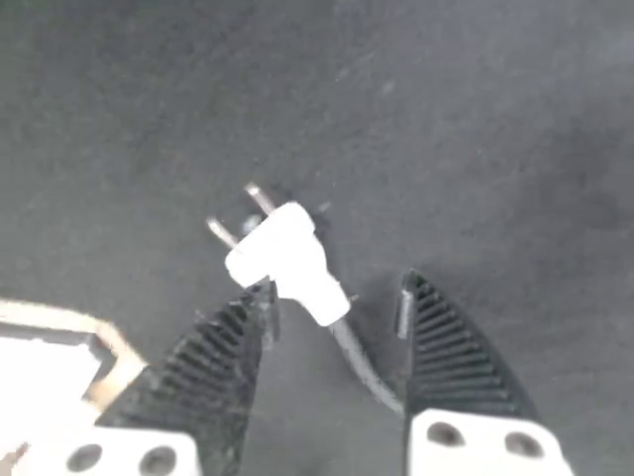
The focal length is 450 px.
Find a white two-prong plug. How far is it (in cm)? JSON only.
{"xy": [267, 257], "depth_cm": 12.0}
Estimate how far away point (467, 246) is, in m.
0.13
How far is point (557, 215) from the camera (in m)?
0.12
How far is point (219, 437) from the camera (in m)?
0.08
